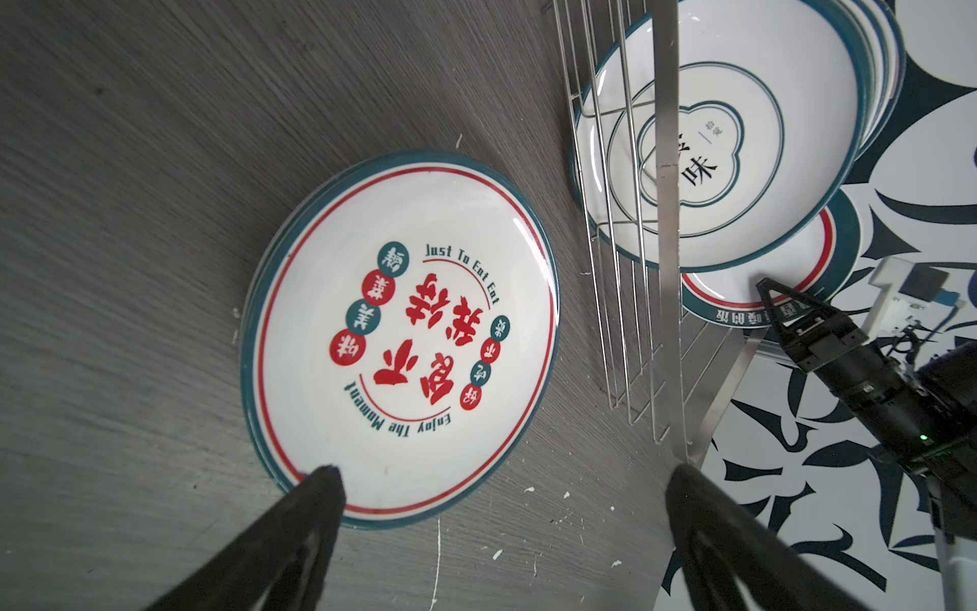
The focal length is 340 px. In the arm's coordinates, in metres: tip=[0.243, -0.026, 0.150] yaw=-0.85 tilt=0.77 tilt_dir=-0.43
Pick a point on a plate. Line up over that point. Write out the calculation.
Plate: pixel (398, 338)
Where the gripper would land: (349, 365)
Error right in the picture ~ 0.029 m
Error up in the picture ~ 0.008 m
Picture right, in the arm's axes = (cos(yaw), sin(yaw)) = (cos(-0.85), sin(-0.85)) = (0.660, -0.751)
Picture up, in the arm's axes = (-sin(yaw), cos(yaw)) = (0.751, 0.660)
Move = error right * picture right + error up * picture up = 0.029 * (0.660, -0.751) + 0.008 * (0.751, 0.660) = (0.025, -0.016) m
Goal = tip + move = (0.243, -0.026) + (0.025, -0.016) = (0.268, -0.042) m
Length of the move = sqrt(0.025**2 + (-0.016)**2) = 0.030 m
Lined up already (within 0.02 m)? 0.030 >= 0.02, so no
